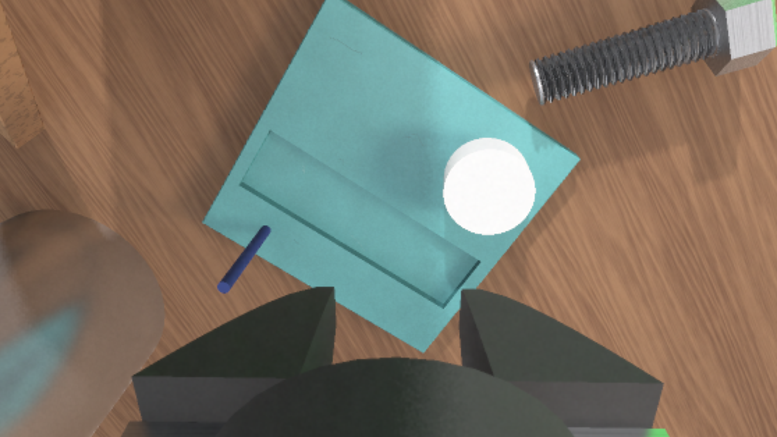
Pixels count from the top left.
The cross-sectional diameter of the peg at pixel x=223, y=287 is 4 mm.
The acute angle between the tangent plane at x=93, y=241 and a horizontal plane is 88 deg.
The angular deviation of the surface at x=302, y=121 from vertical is 90 deg.
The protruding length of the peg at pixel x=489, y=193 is 15 mm.
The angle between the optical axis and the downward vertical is 23 deg.
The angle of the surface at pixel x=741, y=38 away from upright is 90 deg.
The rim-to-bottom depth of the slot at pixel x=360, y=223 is 4 mm.
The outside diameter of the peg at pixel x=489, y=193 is 31 mm.
